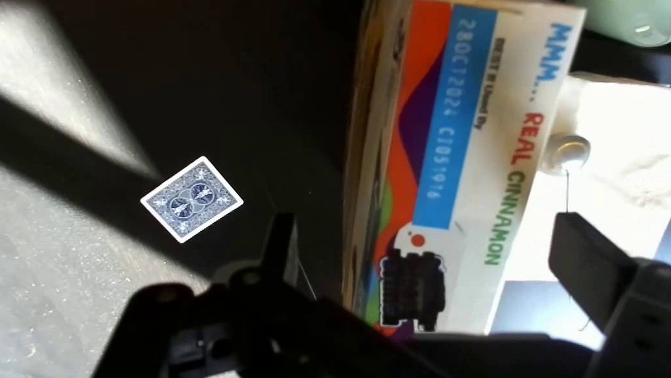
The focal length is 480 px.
Q1. Based on this photo, what's the distance between point (32, 144) and the playing card located at (192, 200)? Tell me briefly.
A1. The distance of point (32, 144) from the playing card located at (192, 200) is about 6.4 in.

Q2. Distance of point (102, 81) relative to point (139, 269)? Tell me briefly.
A2. The segment joining point (139, 269) and point (102, 81) has a length of 8.3 in.

Q3. How much distance separates the camera from the playing card located at (192, 200)? Tell me briefly.
A3. Looking through the camera, the playing card located at (192, 200) is about 19.3 in away.

Q4. What's the z-distance of point (509, 216) from the camera? Tell me briefly.
A4. Along the camera's viewing axis, point (509, 216) is 6.1 in out.

Q5. Given point (417, 304) and point (139, 269), return the one farther from the camera. Tell me briefly.
A5. Of point (417, 304) and point (139, 269), the more remote from the camera is point (139, 269).

Q6. Find the depth of point (667, 348). Tell me briefly.
A6. Point (667, 348) lies at roughly 3.3 in from the camera.

